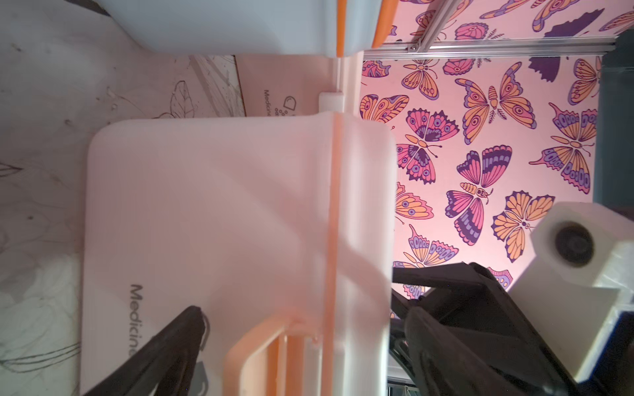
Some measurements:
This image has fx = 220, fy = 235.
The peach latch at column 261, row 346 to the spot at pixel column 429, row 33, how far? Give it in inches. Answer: 31.8 in
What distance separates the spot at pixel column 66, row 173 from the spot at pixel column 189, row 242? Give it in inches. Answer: 2.7 in
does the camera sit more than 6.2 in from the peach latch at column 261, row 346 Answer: no
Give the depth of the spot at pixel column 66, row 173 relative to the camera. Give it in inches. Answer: 4.2 in
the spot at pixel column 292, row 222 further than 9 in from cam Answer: no
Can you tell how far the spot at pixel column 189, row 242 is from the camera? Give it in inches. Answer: 4.0 in
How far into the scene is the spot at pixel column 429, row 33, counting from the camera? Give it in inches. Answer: 24.4 in
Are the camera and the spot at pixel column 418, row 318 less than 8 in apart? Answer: yes
